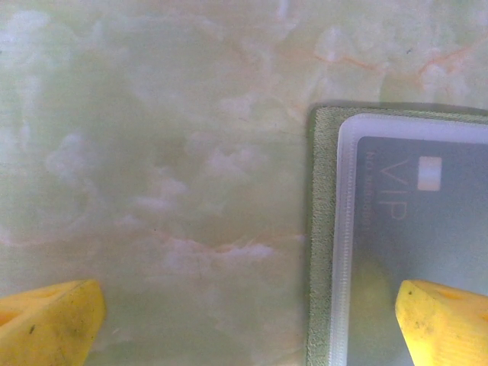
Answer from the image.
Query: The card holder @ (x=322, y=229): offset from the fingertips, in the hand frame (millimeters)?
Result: Right 25 mm, up 9 mm, forward 14 mm
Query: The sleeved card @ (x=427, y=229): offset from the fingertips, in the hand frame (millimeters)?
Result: Right 64 mm, up 6 mm, forward 17 mm
